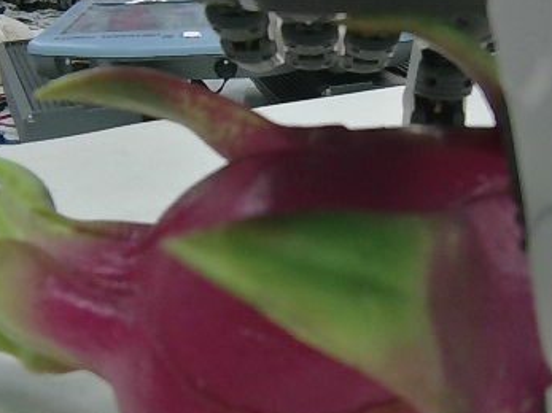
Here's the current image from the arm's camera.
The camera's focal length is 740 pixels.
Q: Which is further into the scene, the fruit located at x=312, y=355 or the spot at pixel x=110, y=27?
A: spot at pixel x=110, y=27
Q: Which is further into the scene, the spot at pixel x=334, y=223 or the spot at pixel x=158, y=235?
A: spot at pixel x=158, y=235
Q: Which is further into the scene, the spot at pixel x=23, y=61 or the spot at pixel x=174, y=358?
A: spot at pixel x=23, y=61
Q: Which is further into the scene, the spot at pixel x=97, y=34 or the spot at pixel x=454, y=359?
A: spot at pixel x=97, y=34
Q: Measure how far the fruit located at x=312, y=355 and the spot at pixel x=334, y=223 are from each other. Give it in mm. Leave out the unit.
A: 19
